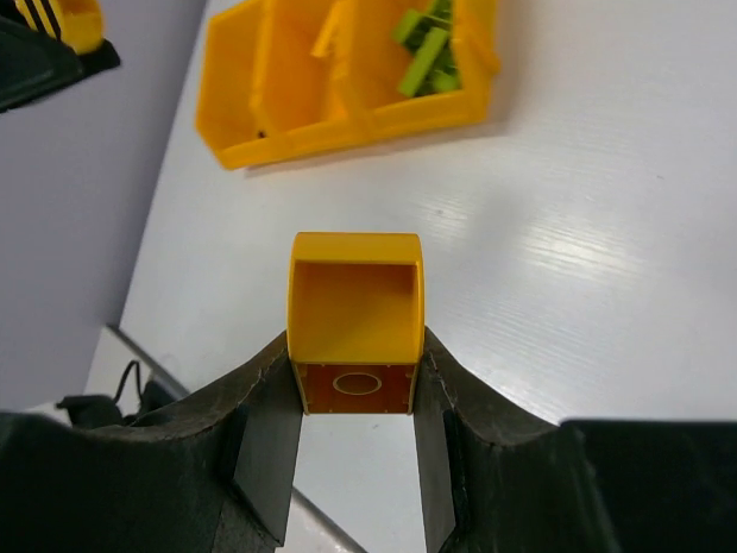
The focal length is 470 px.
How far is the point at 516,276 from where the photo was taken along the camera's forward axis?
37.1cm

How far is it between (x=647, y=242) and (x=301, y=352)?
0.939ft

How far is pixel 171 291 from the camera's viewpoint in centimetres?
70.8

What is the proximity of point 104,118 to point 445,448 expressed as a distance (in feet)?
2.726

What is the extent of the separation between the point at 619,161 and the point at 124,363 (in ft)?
2.453

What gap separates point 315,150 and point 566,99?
0.835ft

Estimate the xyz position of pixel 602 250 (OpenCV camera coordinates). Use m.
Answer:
(0.169, -0.019, 0.333)

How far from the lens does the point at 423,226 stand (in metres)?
0.433

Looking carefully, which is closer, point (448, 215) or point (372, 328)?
point (372, 328)

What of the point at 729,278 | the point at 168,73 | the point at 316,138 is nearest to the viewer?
the point at 729,278

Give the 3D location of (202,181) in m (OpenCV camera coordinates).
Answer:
(-0.245, -0.140, 0.690)

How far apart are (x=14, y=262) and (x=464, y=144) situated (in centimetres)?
68.6

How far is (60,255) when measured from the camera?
2.433 ft

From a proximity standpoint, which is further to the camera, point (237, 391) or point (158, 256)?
point (158, 256)

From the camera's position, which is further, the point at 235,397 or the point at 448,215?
the point at 448,215

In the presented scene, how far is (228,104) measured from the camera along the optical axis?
0.588m

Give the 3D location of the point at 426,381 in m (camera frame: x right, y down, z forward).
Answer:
(0.013, 0.023, 0.104)

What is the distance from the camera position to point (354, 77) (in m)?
0.414

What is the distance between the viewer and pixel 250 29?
0.562 metres

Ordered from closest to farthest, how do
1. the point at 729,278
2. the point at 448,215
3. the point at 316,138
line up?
1. the point at 729,278
2. the point at 448,215
3. the point at 316,138

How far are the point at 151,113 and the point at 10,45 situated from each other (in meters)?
0.613

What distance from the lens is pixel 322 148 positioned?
49.6cm

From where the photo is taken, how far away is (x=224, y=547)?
76 mm
